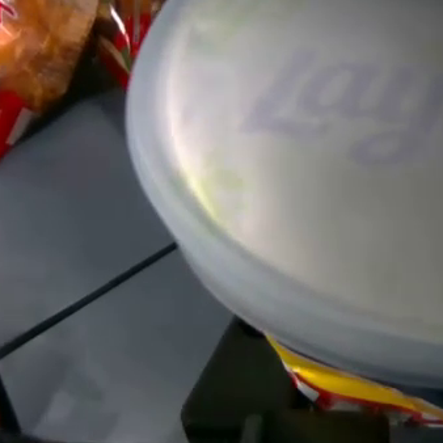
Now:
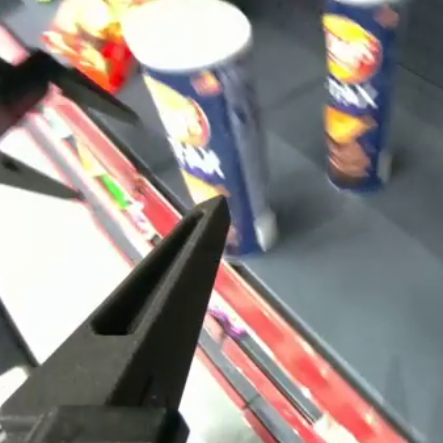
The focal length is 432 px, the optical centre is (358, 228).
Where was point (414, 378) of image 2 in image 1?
out of view
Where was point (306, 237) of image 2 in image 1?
out of view
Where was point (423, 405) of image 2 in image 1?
out of view
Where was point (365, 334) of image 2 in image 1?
out of view
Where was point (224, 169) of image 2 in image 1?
out of view
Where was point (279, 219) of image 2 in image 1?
out of view
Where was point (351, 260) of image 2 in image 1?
out of view
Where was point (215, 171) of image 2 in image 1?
out of view
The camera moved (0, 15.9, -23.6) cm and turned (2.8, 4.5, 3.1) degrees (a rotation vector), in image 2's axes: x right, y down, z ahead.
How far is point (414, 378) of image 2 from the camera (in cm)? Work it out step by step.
Match in image 1: out of view, so can't triangulate
Depth by eye ≈ 33.5 cm
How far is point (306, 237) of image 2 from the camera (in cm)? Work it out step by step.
Match in image 1: out of view, so can't triangulate
Depth by eye ≈ 41.4 cm
